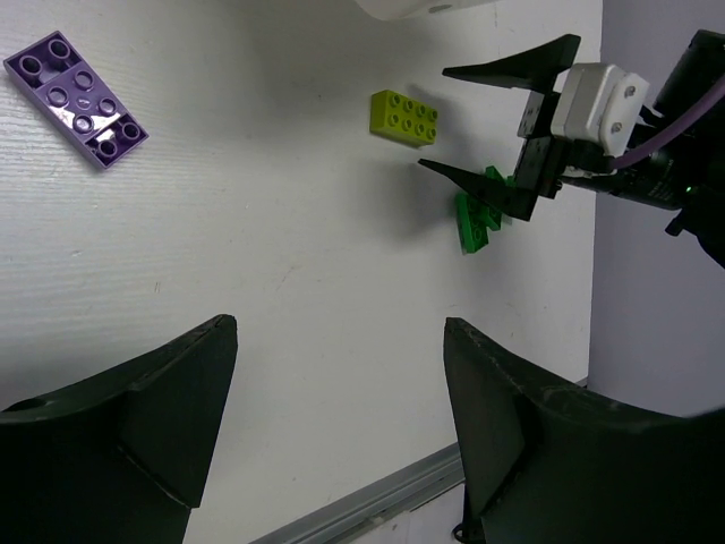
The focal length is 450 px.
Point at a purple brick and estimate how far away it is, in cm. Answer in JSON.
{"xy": [75, 99], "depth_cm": 23.0}
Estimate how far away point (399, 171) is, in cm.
40.7
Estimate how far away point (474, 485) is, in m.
0.11
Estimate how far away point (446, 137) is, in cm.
44.6
